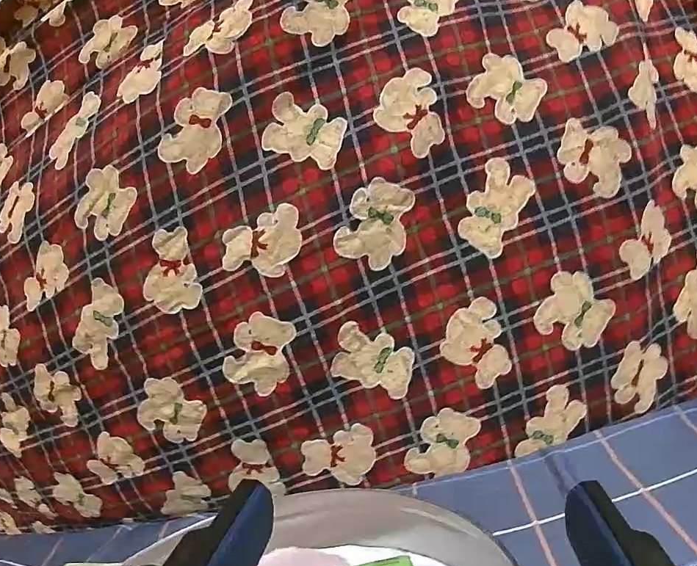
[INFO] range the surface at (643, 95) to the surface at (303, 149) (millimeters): 315
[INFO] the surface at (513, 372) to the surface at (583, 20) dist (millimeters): 355
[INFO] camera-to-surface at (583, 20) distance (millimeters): 343
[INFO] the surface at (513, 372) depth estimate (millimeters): 379
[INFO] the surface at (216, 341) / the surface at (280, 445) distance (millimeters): 115
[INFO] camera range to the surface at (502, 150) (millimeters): 369
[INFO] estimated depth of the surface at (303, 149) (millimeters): 376
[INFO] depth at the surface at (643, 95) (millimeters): 332
